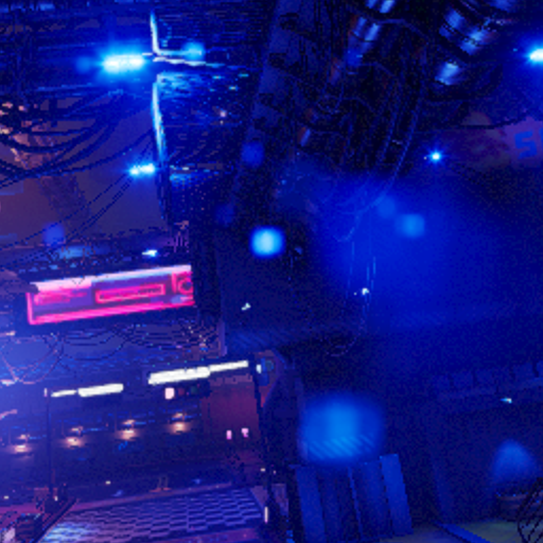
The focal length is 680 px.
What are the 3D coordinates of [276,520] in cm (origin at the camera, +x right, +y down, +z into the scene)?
(7, 980, 3073)

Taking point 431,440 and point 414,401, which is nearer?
point 431,440

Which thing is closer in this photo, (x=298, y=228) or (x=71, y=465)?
(x=298, y=228)

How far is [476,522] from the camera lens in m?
28.2

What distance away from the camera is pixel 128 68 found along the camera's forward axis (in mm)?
17787

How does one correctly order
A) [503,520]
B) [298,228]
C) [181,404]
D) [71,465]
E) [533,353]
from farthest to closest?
[181,404]
[71,465]
[533,353]
[503,520]
[298,228]

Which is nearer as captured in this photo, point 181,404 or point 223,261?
point 223,261

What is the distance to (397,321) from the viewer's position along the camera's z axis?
101 ft

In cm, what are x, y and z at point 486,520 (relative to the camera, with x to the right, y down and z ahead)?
(787, 881, 2833)

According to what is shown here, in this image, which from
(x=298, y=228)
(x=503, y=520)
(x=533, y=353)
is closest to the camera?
(x=298, y=228)

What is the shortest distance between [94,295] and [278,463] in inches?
681

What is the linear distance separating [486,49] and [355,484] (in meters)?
21.1

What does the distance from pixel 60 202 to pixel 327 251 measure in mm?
40085

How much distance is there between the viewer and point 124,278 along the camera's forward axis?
47462 mm

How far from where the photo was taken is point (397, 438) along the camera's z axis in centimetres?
3023

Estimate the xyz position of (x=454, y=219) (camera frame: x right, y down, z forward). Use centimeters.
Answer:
(811, -259, 3109)

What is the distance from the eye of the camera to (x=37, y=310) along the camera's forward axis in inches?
1844

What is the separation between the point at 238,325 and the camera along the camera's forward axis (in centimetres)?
2823

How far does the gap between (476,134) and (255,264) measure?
44.0 ft

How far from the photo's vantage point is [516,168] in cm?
3348

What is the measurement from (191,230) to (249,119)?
42.4 ft

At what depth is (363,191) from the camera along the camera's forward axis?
48.1ft

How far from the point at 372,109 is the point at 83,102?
8.79 meters
